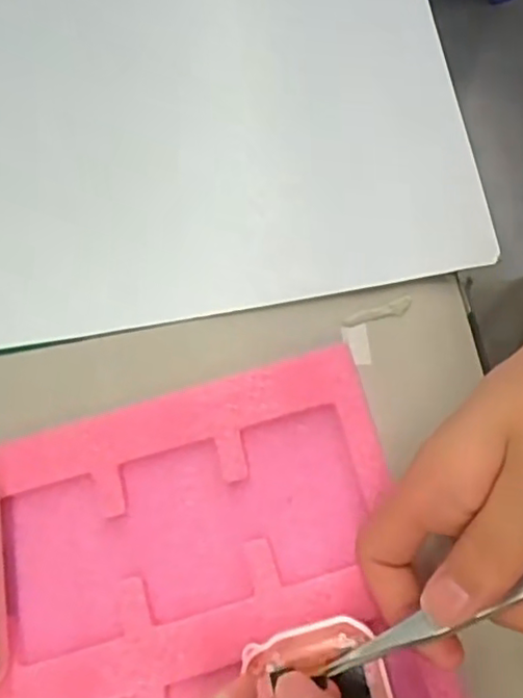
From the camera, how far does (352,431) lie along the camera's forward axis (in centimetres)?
28.5

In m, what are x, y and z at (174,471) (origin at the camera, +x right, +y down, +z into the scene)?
(-0.037, 0.052, 0.290)

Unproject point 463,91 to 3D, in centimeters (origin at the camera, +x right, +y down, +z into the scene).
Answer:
(35.9, -45.9, 114.0)

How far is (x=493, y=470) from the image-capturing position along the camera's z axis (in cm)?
21.5

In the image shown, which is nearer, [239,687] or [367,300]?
[239,687]

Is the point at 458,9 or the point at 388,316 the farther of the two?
the point at 458,9

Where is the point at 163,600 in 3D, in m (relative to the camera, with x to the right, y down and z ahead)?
(-0.040, 0.103, 0.280)

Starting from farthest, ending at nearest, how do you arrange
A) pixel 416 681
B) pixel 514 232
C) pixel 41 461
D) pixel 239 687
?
pixel 514 232 → pixel 41 461 → pixel 416 681 → pixel 239 687

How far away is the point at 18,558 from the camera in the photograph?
289 mm

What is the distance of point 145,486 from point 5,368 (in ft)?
0.287

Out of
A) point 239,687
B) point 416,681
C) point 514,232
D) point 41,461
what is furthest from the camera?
point 514,232

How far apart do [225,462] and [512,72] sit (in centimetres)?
113.1

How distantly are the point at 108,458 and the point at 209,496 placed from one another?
0.046m

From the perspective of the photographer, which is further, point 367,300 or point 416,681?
point 367,300

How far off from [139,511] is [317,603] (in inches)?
3.27

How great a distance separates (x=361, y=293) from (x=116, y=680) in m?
0.189

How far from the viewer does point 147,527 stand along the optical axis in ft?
0.944

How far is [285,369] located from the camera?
0.291m

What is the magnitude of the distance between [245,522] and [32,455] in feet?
0.316

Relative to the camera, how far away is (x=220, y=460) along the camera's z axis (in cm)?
28.7

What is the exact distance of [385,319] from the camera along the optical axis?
0.306 meters

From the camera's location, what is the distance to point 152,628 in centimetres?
27.2

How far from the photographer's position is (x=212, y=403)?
290 millimetres
